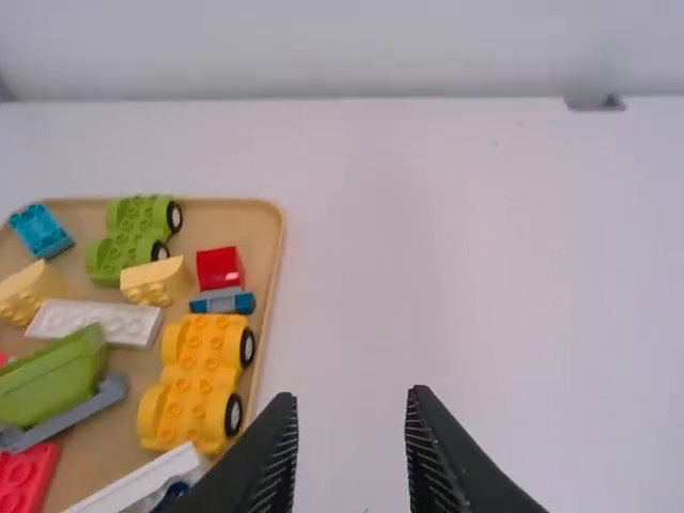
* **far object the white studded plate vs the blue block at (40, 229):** blue block
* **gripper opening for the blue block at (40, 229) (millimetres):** 35
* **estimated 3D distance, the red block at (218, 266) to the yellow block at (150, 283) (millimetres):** 52
